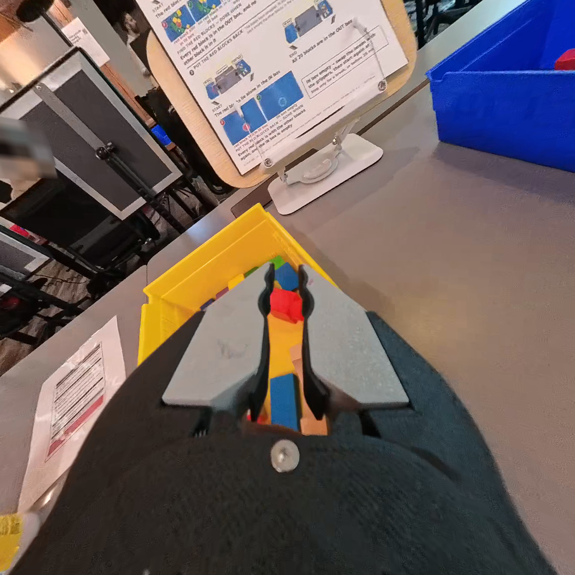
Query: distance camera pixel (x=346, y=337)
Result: 8.3 cm
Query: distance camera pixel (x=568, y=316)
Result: 20.2 cm
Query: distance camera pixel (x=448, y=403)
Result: 6.4 cm
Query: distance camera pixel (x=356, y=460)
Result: 4.9 cm
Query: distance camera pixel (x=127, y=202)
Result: 71.9 cm
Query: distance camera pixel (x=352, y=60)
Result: 34.0 cm
